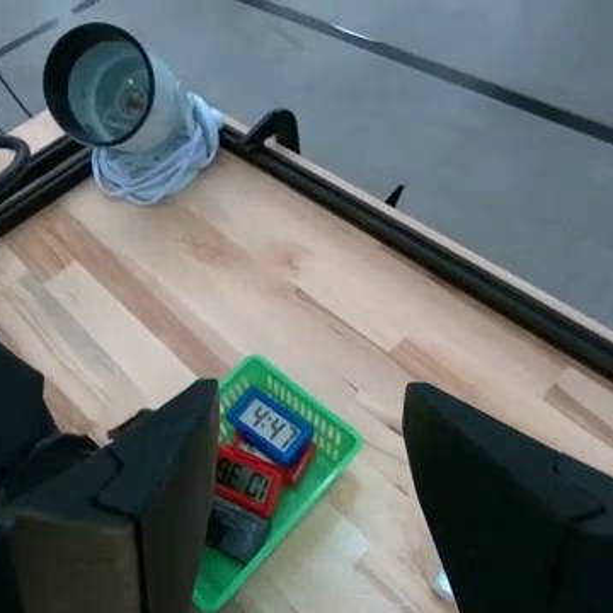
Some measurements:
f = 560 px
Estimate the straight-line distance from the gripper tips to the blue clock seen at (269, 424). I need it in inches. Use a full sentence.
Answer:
The straight-line distance between the gripper tips and the blue clock seen at (269, 424) is 13.0 inches.
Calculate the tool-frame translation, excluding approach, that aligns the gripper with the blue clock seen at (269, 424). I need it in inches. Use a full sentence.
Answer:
It's 0.2 inches left and 7.1 inches down in the gripper's frame.
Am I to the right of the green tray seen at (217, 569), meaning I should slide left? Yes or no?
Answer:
yes
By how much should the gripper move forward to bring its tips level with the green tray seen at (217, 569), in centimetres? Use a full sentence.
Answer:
The approach depth from the fingertips to the green tray seen at (217, 569) is about 21.5 centimetres.
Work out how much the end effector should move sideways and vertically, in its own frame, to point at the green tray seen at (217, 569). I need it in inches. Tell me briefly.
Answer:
Shift 1.7 inches left and 10.3 inches down.
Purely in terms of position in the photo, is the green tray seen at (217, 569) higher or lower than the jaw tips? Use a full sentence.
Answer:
The green tray seen at (217, 569) is lower in the photo.
